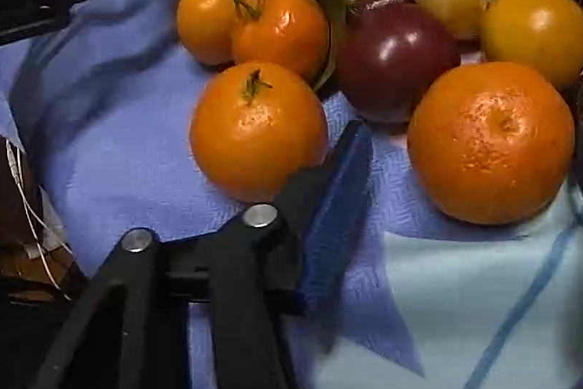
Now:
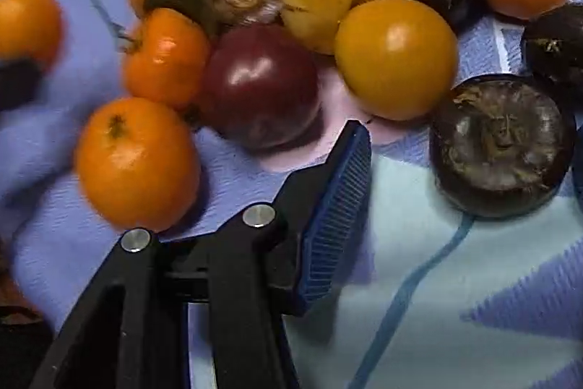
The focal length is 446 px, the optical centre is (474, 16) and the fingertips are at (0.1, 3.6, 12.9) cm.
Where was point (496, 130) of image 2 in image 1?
out of view
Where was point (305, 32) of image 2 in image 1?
[444, 14]
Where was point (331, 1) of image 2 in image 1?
out of view
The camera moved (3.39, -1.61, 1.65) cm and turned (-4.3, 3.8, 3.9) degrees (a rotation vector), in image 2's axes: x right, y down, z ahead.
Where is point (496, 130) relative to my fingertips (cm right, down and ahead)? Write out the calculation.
Same point in image 1: out of view, so can't triangulate
Estimated depth ≈ 11.6 cm
Right of the camera = (x - centre x) · depth / focal length = (496 - 474) · 11.6 / 446 = 0.6 cm
Down from the camera = (y - centre y) · depth / focal length = (130 - 16) · 11.6 / 446 = 3.0 cm
Offset = (right, down, depth) - fingertips = (0.6, 3.0, 11.6) - (0.1, 3.6, 12.9) = (0.5, -0.6, -1.3) cm
Between the fingers? yes
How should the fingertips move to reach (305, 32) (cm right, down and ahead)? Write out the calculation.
Same point in image 1: (444, 14)
Lens distortion: too large to triangulate
Estimated depth ≈ 13.5 cm
Right of the camera ≈ -5.4 cm
Down from the camera ≈ 0.5 cm
Offset = (right, down, depth) - fingertips = (-5.4, 0.5, 13.5) - (0.1, 3.6, 12.9) = (-5.5, -3.1, 0.6) cm
Between the fingers? no
